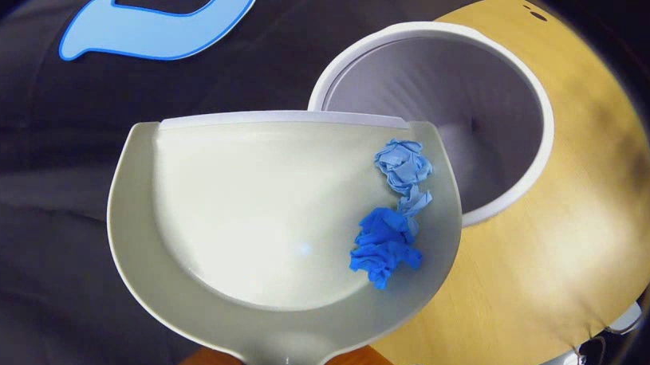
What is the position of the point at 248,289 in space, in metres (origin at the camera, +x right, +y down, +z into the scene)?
(-0.047, 0.076, 0.142)

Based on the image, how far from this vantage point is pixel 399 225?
15.4 centimetres

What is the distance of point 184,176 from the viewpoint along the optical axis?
152 millimetres

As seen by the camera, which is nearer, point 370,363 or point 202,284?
point 370,363

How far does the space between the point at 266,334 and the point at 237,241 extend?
0.069 m

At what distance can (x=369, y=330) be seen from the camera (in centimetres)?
11.4

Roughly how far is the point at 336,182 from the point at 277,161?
0.041 metres

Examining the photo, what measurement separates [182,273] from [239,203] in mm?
65

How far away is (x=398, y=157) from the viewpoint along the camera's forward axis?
0.534ft

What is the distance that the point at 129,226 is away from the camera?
0.120m

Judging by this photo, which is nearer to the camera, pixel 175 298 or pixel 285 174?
pixel 175 298

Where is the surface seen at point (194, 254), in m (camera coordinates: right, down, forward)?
(-0.084, 0.051, 0.143)

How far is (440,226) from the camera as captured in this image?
0.483 ft

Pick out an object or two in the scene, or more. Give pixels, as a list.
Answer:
- desk (569, 255)
- open white garbage bin (521, 175)

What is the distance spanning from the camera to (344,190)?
16.6 cm

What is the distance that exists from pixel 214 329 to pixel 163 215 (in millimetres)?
92

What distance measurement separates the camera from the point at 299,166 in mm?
164
